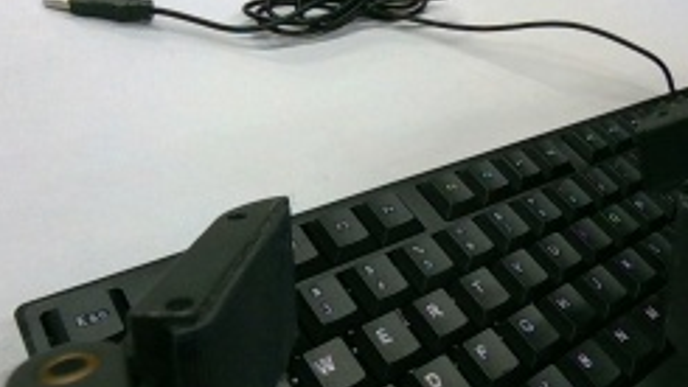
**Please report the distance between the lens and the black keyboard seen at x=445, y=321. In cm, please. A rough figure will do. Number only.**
18

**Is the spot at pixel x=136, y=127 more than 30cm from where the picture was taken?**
Nope

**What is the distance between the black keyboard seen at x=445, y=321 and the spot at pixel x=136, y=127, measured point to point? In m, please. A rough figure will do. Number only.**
0.15

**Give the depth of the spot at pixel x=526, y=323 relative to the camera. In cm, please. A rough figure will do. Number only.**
18

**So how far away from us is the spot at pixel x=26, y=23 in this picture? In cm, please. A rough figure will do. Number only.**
29

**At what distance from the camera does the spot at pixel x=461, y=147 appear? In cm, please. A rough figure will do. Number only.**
28

